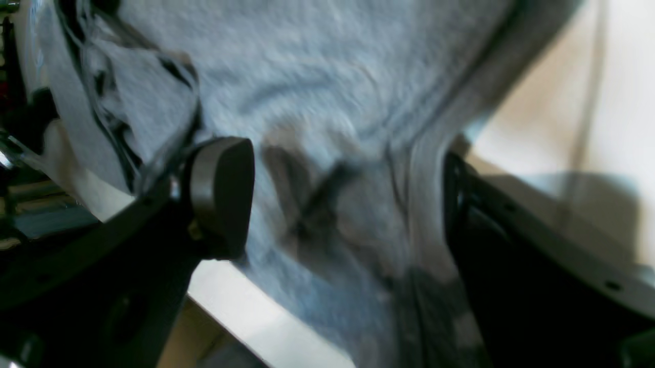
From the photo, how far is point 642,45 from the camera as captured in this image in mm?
67

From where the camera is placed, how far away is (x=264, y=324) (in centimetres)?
19.0

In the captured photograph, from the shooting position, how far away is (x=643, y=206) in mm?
73

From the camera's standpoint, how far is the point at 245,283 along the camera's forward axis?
0.195m

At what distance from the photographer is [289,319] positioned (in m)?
0.171

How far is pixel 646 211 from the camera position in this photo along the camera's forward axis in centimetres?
7.3

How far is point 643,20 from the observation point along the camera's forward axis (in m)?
0.066

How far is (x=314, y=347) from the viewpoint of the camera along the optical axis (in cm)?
16.4
